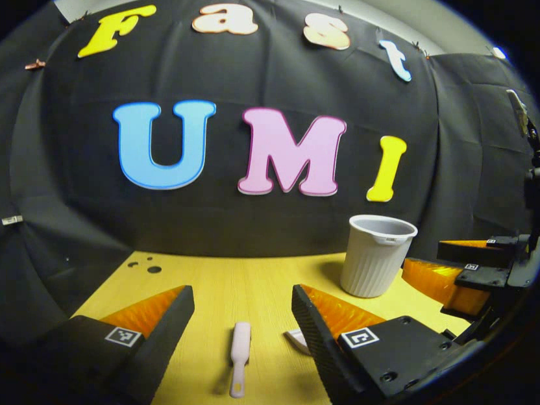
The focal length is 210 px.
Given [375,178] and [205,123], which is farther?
[375,178]

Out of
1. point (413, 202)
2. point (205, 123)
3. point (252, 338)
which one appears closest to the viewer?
point (252, 338)

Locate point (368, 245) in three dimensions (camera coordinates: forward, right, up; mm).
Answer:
(554, 295, -142)

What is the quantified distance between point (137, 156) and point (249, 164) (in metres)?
0.407

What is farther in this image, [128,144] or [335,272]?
[335,272]

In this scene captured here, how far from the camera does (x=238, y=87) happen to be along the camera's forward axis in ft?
1.993

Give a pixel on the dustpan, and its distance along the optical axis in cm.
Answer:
(298,339), 38.8 cm

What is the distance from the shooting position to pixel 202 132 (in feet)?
2.079

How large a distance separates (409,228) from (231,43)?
0.988 meters

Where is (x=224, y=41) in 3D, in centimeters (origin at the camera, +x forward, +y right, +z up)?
(53.1, -14.0, 67.6)

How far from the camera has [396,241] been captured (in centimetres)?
50.4

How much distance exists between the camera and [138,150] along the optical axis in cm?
60.1

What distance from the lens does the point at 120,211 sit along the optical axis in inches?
25.62

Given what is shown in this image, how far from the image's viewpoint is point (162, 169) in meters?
0.641

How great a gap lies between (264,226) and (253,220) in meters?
0.052

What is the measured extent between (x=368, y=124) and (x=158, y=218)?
941mm

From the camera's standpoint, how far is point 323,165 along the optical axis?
0.751m

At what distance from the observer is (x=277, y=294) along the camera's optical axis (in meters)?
0.616
